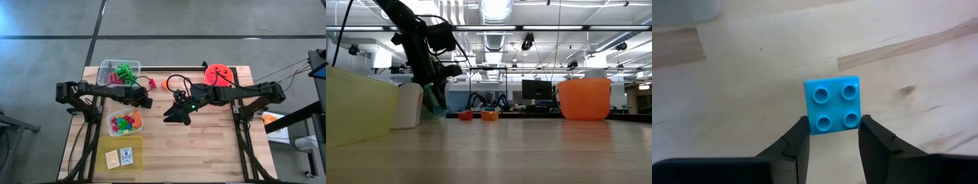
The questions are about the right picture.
**Question:** Let's figure out how wide the blue block seen at (833, 103) is. Answer in cm. Format: JSON
**Answer:** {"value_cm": 3.1}

